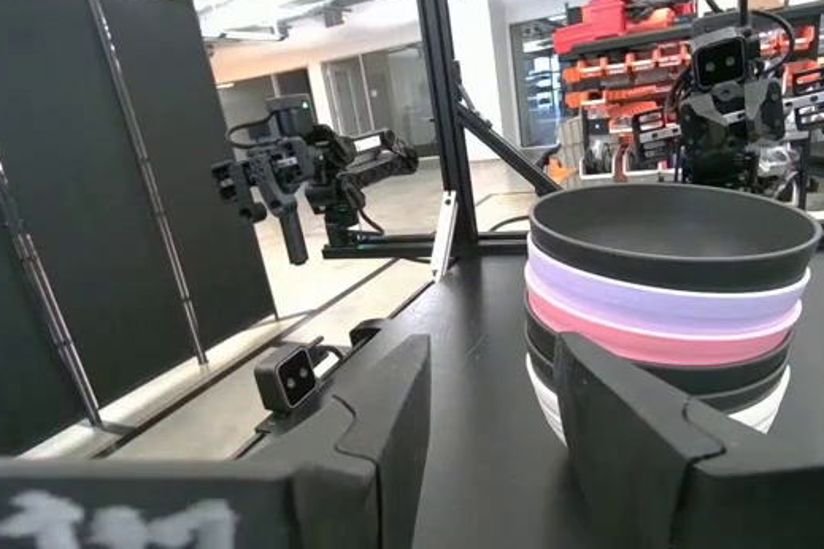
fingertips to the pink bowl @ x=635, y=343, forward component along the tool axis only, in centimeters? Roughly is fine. 12 centimeters
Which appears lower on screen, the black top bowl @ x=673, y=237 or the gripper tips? the gripper tips
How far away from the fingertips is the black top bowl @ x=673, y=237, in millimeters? 271 millimeters
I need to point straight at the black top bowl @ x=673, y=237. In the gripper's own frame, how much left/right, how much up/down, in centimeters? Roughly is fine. right: 14 centimeters and down: 4 centimeters
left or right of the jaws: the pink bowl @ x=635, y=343 right
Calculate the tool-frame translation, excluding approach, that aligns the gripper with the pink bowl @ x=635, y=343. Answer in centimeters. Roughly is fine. right: 8 centimeters and down: 6 centimeters
